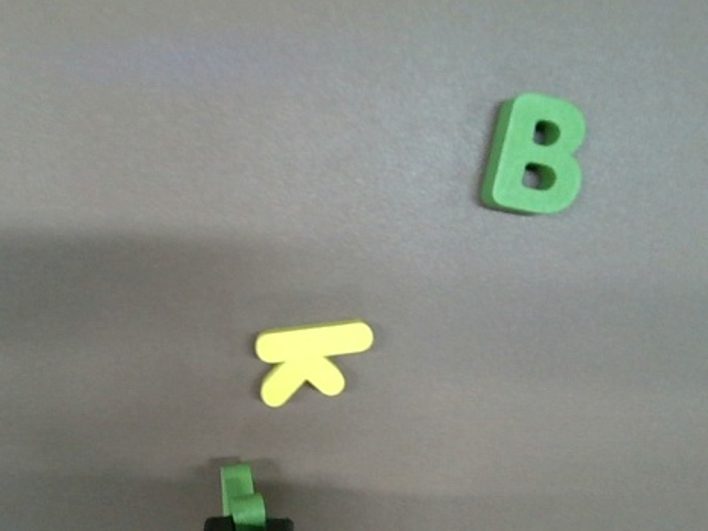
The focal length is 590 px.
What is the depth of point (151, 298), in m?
0.172
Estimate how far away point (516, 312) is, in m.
0.178
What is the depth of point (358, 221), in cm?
17.1
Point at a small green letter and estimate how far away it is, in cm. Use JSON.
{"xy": [533, 174], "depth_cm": 17.0}
